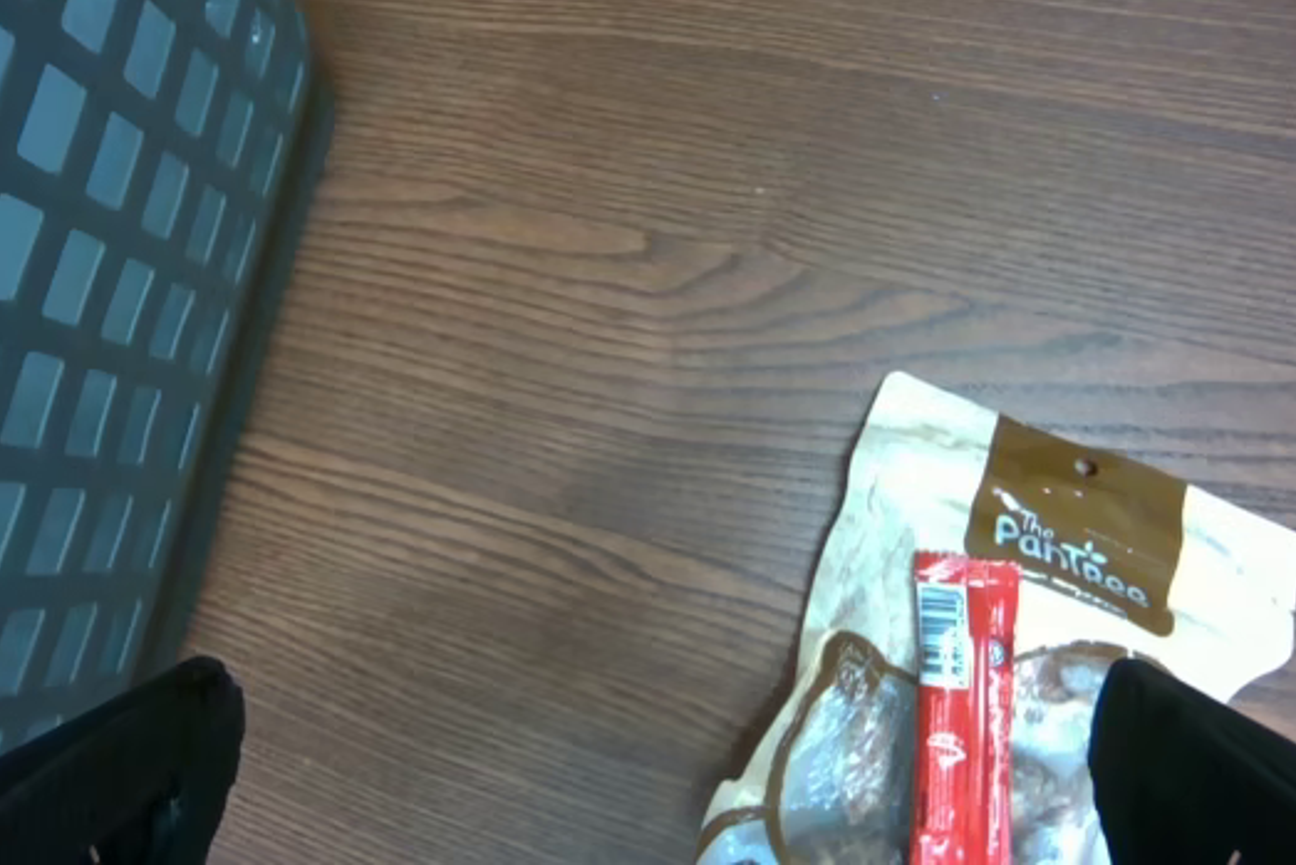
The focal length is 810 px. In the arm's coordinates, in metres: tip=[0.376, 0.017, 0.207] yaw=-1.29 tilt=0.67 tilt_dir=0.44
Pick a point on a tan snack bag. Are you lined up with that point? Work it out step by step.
Tan snack bag: at (1160, 571)
Going straight down, the gripper lands at: (720, 628)
Gap right in the picture ≈ 0.150 m
Gap up in the picture ≈ 0.022 m
Picture right, in the arm's axes = (cos(yaw), sin(yaw)) = (cos(-1.29), sin(-1.29)) = (0.277, -0.961)
Picture up, in the arm's axes = (-sin(yaw), cos(yaw)) = (0.961, 0.277)
Move = gap right × picture right + gap up × picture up = 0.150 × (0.277, -0.961) + 0.022 × (0.961, 0.277) = (0.063, -0.138) m
Target = tip + move = (0.376, 0.017) + (0.063, -0.138) = (0.439, -0.121) m
Distance to move = √(0.063² + (-0.138)²) = 0.152 m
Lined up (within 0.02 m)? 0.152 ≥ 0.02, so no
